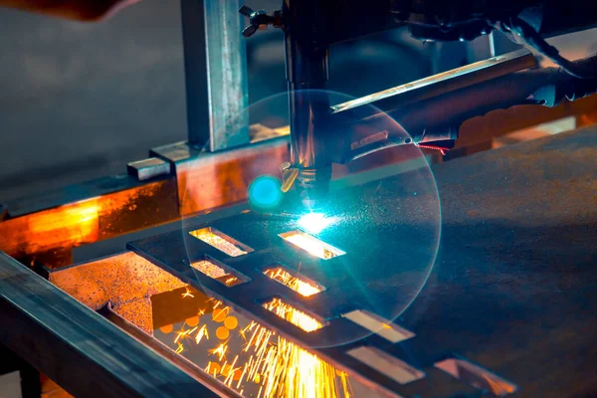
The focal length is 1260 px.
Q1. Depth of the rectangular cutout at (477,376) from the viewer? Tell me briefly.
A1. The z-distance from the camera to the rectangular cutout at (477,376) is 1.31 m.

